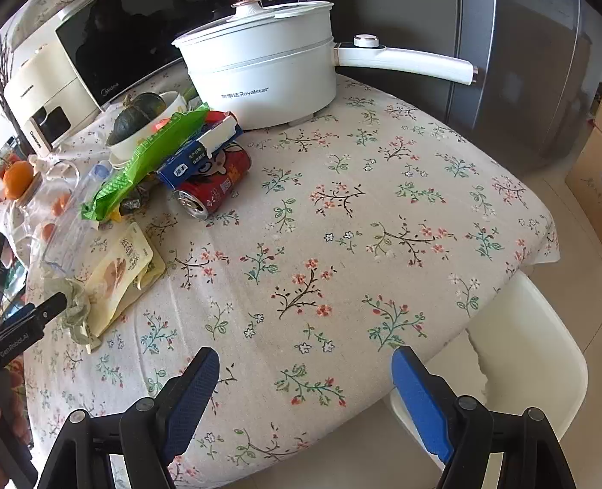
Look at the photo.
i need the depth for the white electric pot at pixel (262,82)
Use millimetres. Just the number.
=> 291
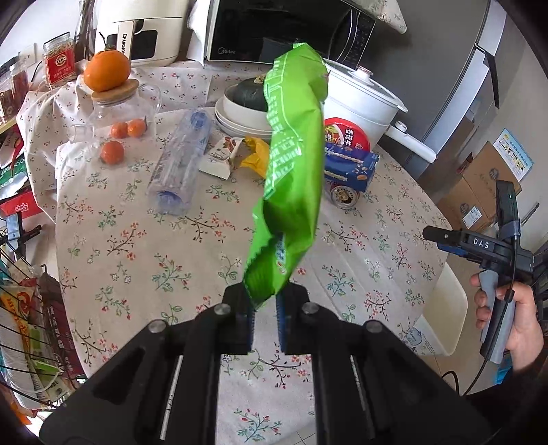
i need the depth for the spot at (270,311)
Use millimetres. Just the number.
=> 224
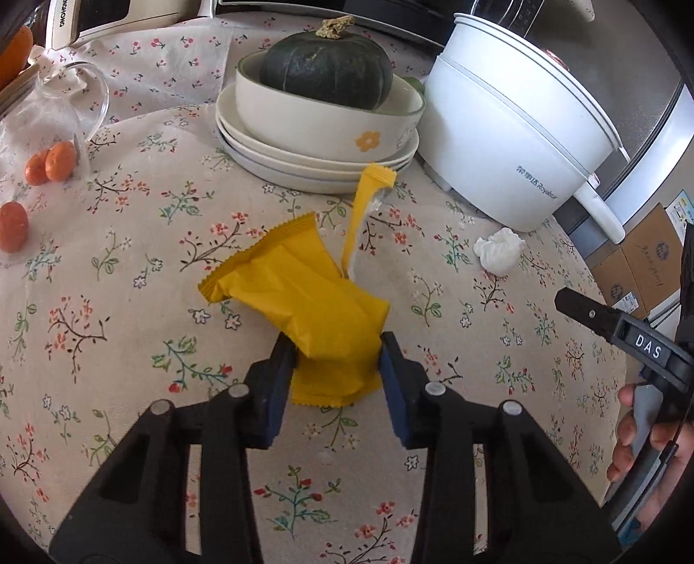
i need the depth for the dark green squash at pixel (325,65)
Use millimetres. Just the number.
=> 132
